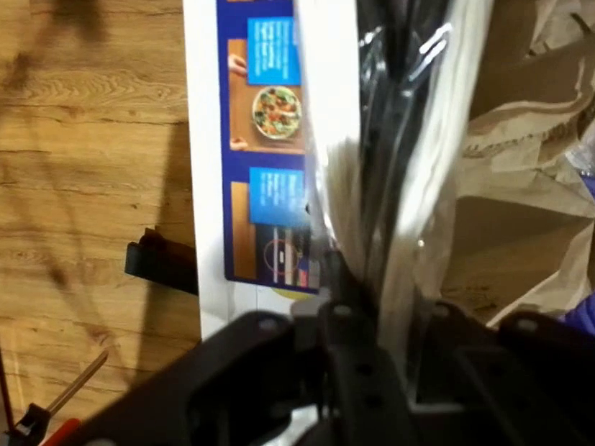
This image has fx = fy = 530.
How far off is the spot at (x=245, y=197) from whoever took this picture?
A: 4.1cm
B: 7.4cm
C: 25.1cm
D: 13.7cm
C: 25.1cm
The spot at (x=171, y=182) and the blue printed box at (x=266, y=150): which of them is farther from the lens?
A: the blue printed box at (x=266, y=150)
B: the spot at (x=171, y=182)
B: the spot at (x=171, y=182)
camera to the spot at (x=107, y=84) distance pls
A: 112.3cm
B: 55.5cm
A: 112.3cm
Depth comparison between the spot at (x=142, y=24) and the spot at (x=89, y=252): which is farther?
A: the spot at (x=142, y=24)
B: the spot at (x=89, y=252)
B: the spot at (x=89, y=252)
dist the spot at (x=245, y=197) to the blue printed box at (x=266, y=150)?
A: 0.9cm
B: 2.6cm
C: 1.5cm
B: 2.6cm
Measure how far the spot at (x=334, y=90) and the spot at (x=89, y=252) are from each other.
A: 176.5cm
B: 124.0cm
B: 124.0cm
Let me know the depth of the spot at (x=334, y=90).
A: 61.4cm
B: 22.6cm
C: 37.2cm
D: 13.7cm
D: 13.7cm
